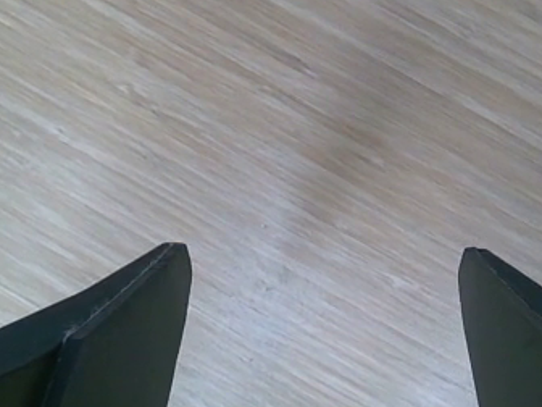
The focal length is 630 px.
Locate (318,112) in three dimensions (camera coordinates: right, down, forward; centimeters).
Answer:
(2.3, -4.3, 29.9)

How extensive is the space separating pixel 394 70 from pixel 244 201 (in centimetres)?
9.5

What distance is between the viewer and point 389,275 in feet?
0.984

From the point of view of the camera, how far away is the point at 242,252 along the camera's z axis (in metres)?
0.311

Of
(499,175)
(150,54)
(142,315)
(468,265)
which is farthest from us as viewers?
(150,54)

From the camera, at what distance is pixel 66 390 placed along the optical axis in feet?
0.286

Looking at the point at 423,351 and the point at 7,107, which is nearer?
the point at 423,351

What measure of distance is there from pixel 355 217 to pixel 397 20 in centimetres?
9.5

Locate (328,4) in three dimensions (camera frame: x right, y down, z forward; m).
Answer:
(0.027, -0.094, 0.294)

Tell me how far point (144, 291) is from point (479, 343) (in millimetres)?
69

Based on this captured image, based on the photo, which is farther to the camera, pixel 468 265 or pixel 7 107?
pixel 7 107

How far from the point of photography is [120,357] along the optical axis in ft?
0.354

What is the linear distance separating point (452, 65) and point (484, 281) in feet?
0.604

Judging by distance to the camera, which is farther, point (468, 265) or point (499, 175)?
point (499, 175)

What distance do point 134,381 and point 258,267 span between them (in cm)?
19.5

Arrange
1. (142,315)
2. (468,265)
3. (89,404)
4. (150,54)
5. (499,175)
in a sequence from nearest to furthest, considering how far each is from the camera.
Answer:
(89,404) → (142,315) → (468,265) → (499,175) → (150,54)

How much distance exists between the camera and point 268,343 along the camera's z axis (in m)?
0.312

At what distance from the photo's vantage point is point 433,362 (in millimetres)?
300

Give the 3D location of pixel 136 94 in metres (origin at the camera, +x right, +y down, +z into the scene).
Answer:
(-0.065, -0.053, 0.313)

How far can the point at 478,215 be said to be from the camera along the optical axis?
0.953ft

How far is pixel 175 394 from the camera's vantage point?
32.3cm

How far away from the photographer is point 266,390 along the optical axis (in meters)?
0.315

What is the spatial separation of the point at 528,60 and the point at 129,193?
0.201 meters
